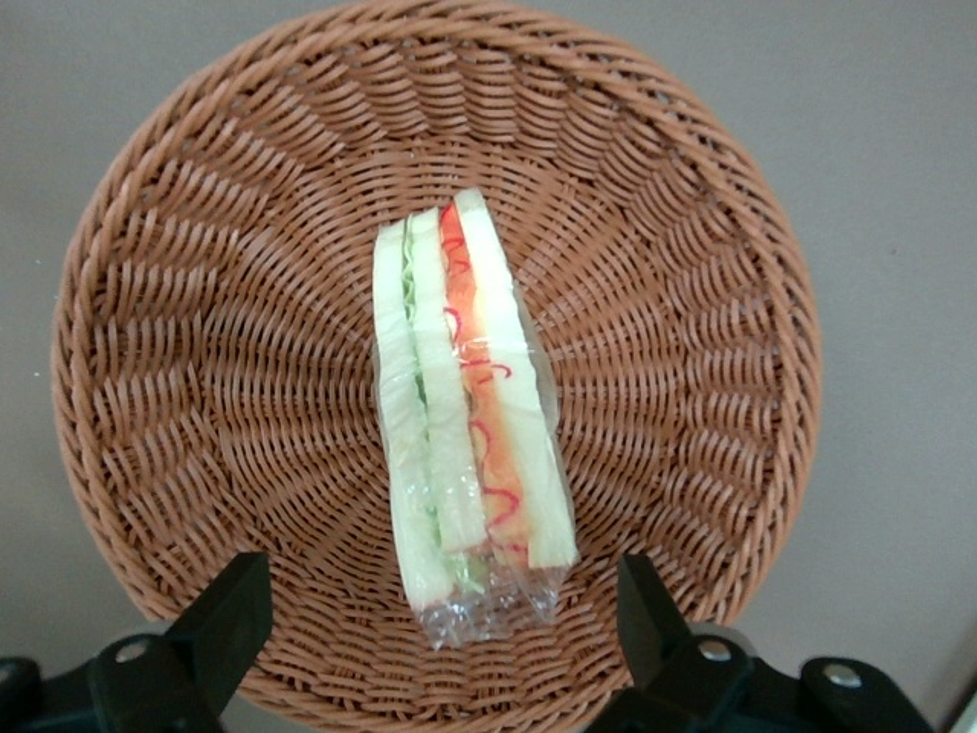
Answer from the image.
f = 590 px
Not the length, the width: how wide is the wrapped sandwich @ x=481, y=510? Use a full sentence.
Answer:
From the image, the width of the wrapped sandwich @ x=481, y=510 is estimated at 5.2 centimetres.
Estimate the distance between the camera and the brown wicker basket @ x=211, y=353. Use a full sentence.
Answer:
Looking through the camera, the brown wicker basket @ x=211, y=353 is about 26.6 centimetres away.
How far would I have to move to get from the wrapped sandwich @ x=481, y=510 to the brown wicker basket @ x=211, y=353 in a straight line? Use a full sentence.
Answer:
As the crow flies, the wrapped sandwich @ x=481, y=510 to the brown wicker basket @ x=211, y=353 is 17.0 centimetres.
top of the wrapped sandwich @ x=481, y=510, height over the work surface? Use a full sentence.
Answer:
The top of the wrapped sandwich @ x=481, y=510 is 13.5 centimetres above the work surface.
